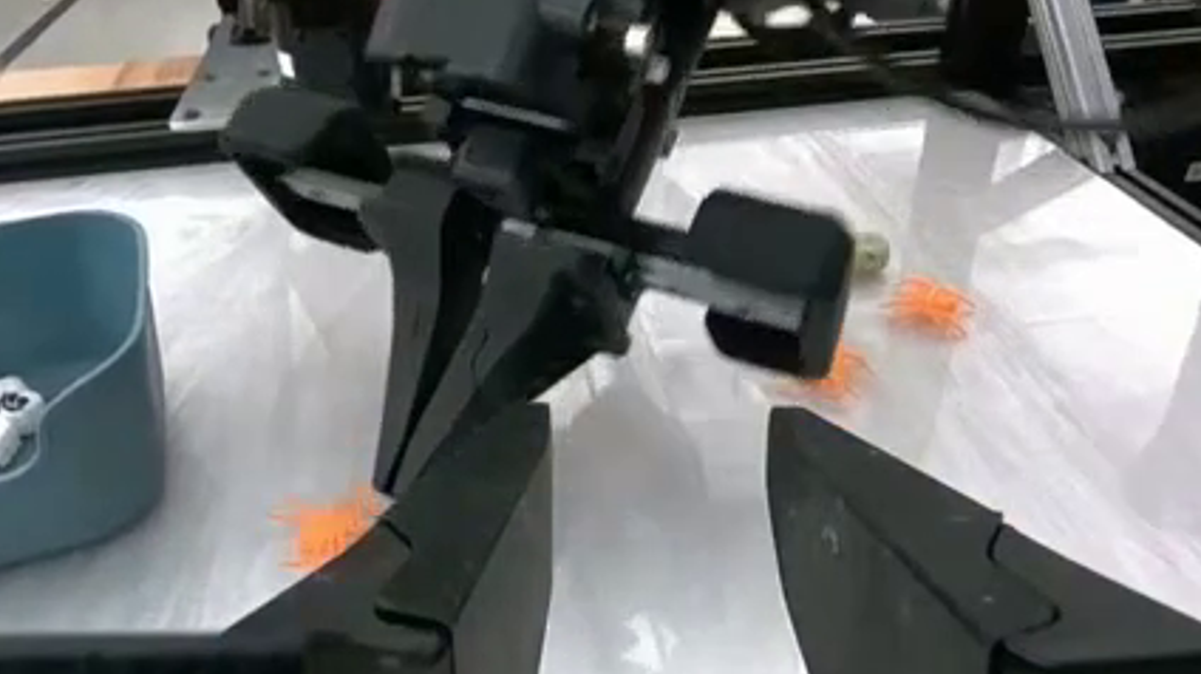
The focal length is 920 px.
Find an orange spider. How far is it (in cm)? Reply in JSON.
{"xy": [927, 307], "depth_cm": 33.8}
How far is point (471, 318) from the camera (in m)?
0.242
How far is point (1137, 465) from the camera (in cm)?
26.9
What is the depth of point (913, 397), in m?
0.296
